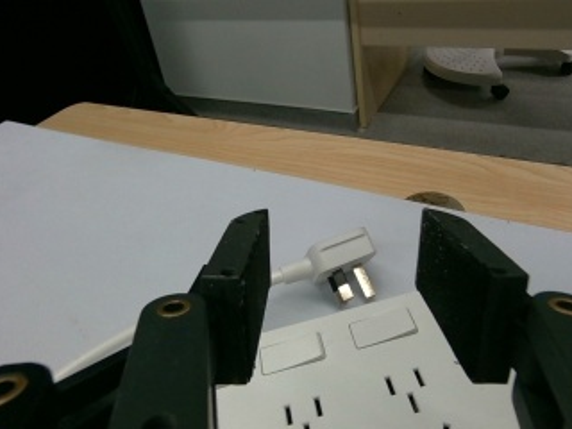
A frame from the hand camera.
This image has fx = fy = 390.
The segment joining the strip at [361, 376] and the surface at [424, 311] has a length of 0.043 metres.
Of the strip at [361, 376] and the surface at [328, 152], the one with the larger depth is the surface at [328, 152].
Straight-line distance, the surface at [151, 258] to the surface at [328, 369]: 0.166 metres.
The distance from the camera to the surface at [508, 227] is 0.239 metres.
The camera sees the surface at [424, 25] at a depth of 1.194 metres.
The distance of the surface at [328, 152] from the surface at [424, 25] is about 1.054 metres.
